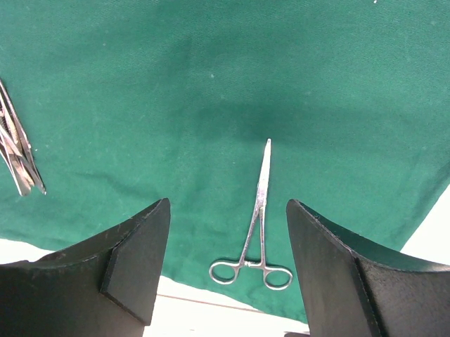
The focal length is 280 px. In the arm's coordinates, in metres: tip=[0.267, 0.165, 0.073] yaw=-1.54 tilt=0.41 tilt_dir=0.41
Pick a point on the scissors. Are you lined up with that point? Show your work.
Scissors: pixel (263, 184)
Going straight down, the gripper lands at: (242, 157)
Error right in the picture: about 0.016 m
Error up in the picture: about -0.023 m
Picture right, in the arm's axes = (cos(yaw), sin(yaw)) = (cos(-1.54), sin(-1.54)) = (0.031, -1.000)
Picture up, in the arm's axes = (-sin(yaw), cos(yaw)) = (1.000, 0.031)
Move = error right * picture right + error up * picture up = 0.016 * (0.031, -1.000) + (-0.023) * (1.000, 0.031) = (-0.023, -0.017) m
Target = tip + move = (0.267, 0.165) + (-0.023, -0.017) = (0.244, 0.148) m
Distance to move = sqrt((-0.023)^2 + (-0.017)^2) = 0.029 m
Lined up (within 0.02 m)? 0.029 >= 0.02, so no
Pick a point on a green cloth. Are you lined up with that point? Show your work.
Green cloth: pixel (148, 101)
Going straight down, the gripper lands at: (242, 157)
Error right in the picture: about -0.067 m
Error up in the picture: about 0.039 m
Picture right, in the arm's axes = (cos(yaw), sin(yaw)) = (cos(-1.54), sin(-1.54)) = (0.031, -1.000)
Picture up, in the arm's axes = (-sin(yaw), cos(yaw)) = (1.000, 0.031)
Move = error right * picture right + error up * picture up = -0.067 * (0.031, -1.000) + 0.039 * (1.000, 0.031) = (0.037, 0.068) m
Target = tip + move = (0.267, 0.165) + (0.037, 0.068) = (0.304, 0.233) m
Distance to move = sqrt(0.037^2 + 0.068^2) = 0.077 m
Lined up (within 0.02 m)? 0.077 >= 0.02, so no
